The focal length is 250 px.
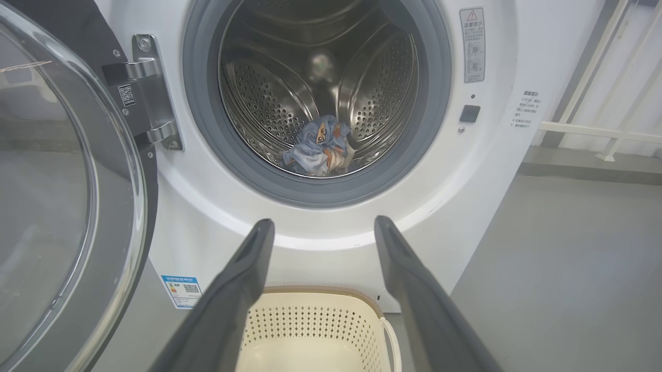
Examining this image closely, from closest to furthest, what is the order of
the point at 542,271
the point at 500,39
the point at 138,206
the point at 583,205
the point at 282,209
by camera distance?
1. the point at 138,206
2. the point at 500,39
3. the point at 282,209
4. the point at 542,271
5. the point at 583,205

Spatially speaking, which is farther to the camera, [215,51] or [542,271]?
[542,271]

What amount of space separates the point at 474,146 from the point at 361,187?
0.562 feet

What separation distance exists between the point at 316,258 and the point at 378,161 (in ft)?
0.652

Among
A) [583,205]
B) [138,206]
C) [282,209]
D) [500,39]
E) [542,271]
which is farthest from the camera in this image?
[583,205]

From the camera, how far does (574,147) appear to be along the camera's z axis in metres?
1.330

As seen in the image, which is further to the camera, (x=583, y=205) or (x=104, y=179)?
(x=583, y=205)

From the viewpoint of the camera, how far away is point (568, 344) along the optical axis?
51.0 centimetres

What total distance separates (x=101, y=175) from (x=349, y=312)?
431 millimetres

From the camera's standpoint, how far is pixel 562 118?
1208 mm

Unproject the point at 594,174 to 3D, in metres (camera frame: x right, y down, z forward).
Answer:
(1.314, -0.027, 1.199)

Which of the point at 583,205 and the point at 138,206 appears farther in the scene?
the point at 583,205

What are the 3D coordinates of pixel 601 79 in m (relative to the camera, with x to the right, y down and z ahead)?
(1.249, -0.462, 1.093)

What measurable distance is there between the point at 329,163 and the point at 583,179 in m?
1.428

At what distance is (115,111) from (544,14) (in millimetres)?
415

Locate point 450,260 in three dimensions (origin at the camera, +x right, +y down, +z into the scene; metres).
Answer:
(0.221, 0.149, 0.464)

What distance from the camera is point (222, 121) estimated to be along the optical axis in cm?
36.0

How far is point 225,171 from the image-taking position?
0.370 meters

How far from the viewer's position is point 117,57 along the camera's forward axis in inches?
9.41

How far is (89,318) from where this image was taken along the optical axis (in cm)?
19.6

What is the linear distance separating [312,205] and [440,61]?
270 mm

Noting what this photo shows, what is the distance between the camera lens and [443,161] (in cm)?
37.6

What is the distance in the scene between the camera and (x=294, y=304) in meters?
0.467
